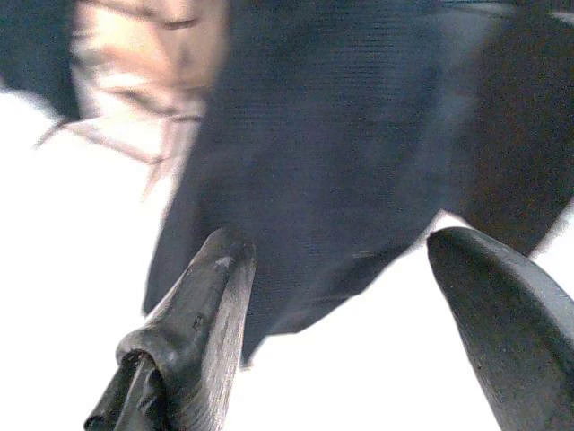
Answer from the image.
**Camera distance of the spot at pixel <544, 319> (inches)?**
~2.5in

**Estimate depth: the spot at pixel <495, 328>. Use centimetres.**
~7.4cm

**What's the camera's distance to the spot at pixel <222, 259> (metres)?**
~0.076m

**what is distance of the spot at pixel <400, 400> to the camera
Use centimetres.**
~76.8cm

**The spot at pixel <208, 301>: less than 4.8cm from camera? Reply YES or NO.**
NO

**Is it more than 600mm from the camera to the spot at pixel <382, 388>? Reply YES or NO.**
YES

